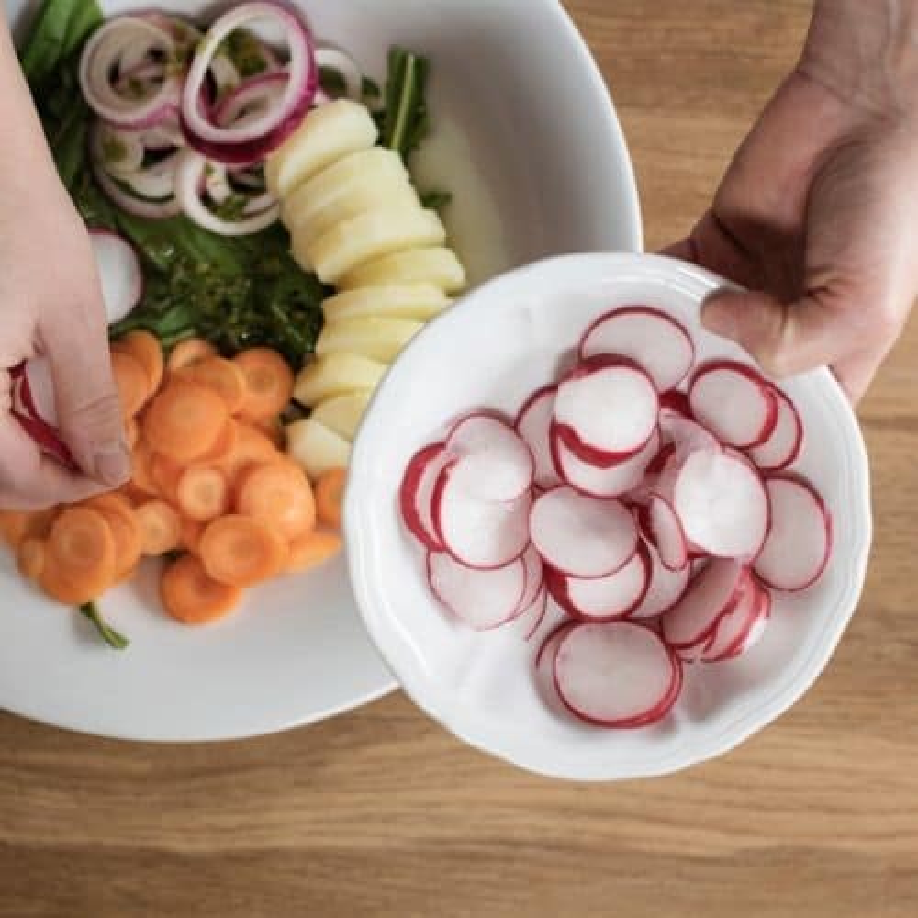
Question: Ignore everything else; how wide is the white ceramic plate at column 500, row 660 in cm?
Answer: around 16.0 cm

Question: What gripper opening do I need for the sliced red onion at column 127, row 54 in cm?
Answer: around 4.1 cm

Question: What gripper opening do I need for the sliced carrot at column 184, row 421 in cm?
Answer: around 3.0 cm

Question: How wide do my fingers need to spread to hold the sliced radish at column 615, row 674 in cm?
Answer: around 3.9 cm

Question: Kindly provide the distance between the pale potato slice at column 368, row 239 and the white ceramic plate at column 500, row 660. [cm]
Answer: around 18.4 cm

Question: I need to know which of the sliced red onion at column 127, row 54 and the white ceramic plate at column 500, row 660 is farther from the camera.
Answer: the sliced red onion

